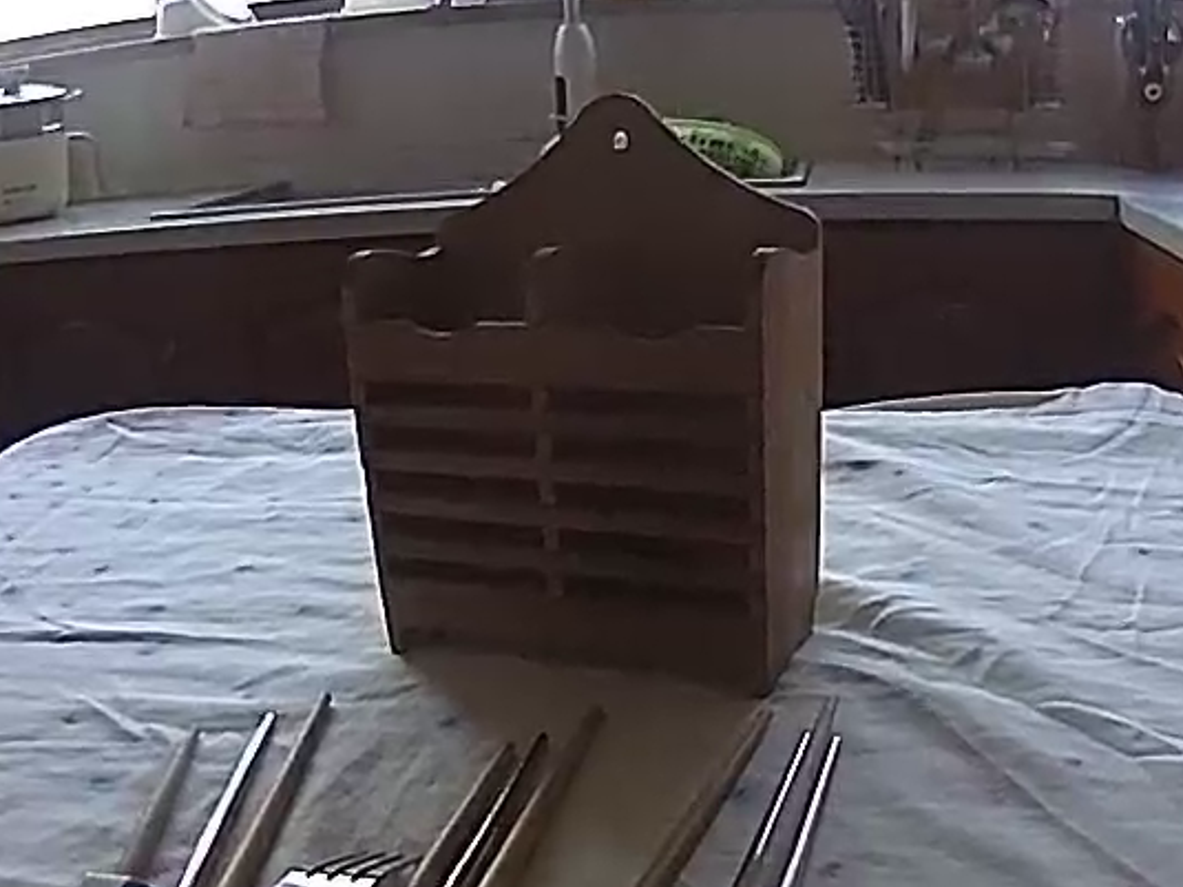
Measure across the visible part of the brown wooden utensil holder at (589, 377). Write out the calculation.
Real size: about 18.3 cm
Edge pixels: (575, 661), (586, 108)
Size in pixels = sqrt((586 - 575)^2 + (661 - 108)^2) = 553 px
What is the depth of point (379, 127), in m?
1.904
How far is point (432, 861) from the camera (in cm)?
31.5
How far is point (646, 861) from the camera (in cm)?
32.3
